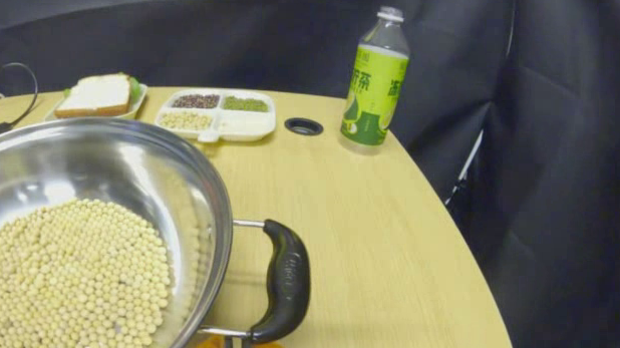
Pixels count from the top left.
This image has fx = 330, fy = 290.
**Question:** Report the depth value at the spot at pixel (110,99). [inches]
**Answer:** 15 inches

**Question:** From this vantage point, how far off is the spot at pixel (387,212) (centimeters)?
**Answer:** 31 centimeters

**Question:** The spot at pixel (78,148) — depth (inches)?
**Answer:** 9 inches

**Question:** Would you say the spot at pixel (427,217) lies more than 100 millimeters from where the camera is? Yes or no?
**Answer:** Yes

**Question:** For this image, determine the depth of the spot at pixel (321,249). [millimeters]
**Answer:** 254 millimeters

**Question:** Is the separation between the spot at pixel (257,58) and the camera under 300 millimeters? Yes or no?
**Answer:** No

